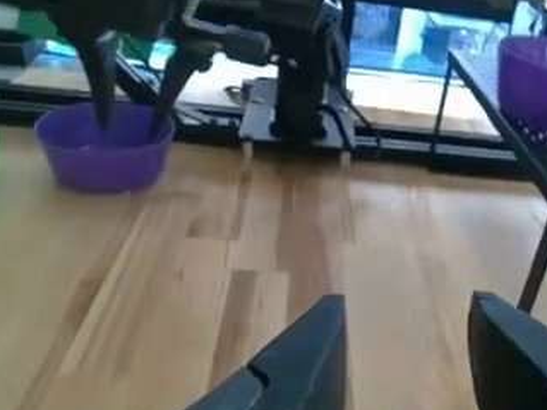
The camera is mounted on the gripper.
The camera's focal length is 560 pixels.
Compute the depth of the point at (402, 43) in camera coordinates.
I'd say 325.8 cm.
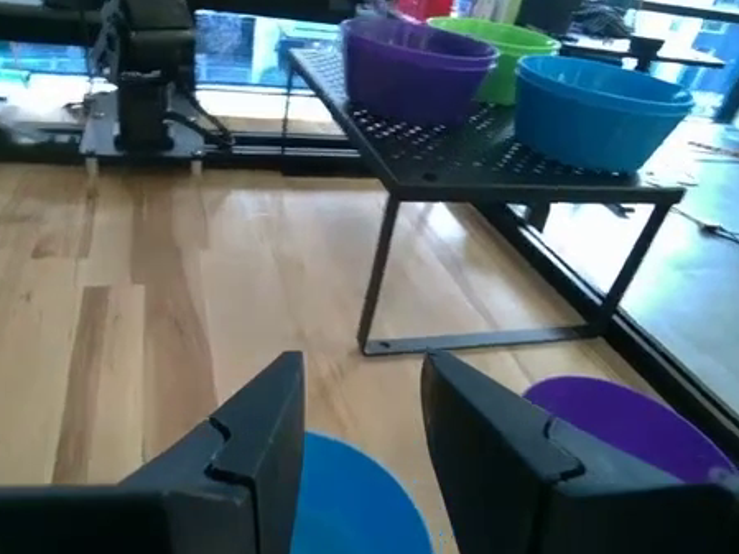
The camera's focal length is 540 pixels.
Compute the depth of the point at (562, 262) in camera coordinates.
I'd say 52.1 cm.
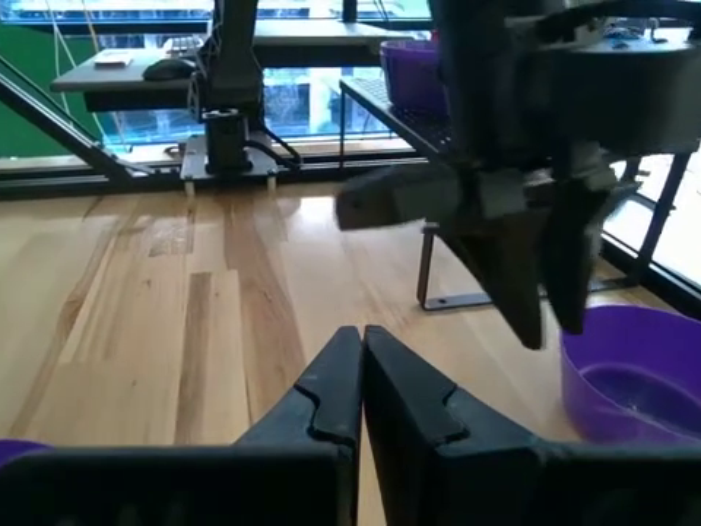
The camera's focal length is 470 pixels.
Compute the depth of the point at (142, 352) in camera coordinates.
I'd say 33.9 cm.
